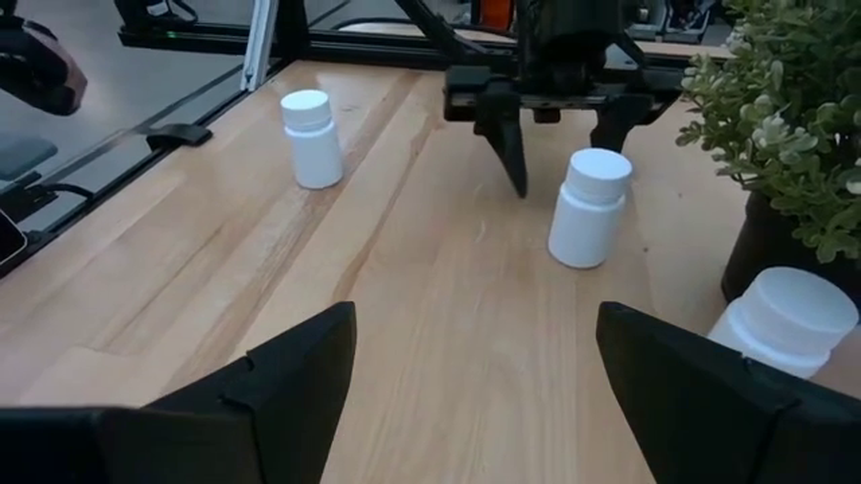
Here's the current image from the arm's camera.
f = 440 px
> How long would the bottle at 589,203 be if I held it up to a ruler?
7.7 cm
> How wide does the hand have to open to take the white cap at 599,167?
3.4 cm
> What does the bottle at 589,203 measure across?
3.8 cm
> The bottle at 589,203 and the plant at 775,100: which of them is farther from the lens?
The bottle
> Give me the range from the camera to the white cap at 599,167.
25.7 cm
